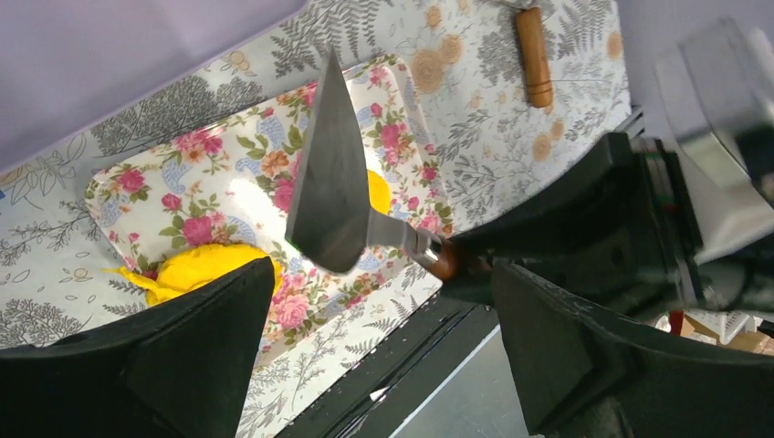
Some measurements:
Does the distance from the fingertips to the ragged yellow dough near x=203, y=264, in a straight line, come to at most 20 inches?
a: Yes
b: No
a
In the image, going from the ragged yellow dough to the floral tray near x=200, y=192, is the direction up or down?
a: down
b: up
b
State whether the gripper appears to the left or right of the floral tray near x=200, y=192 in the photo.
a: left
b: right
b
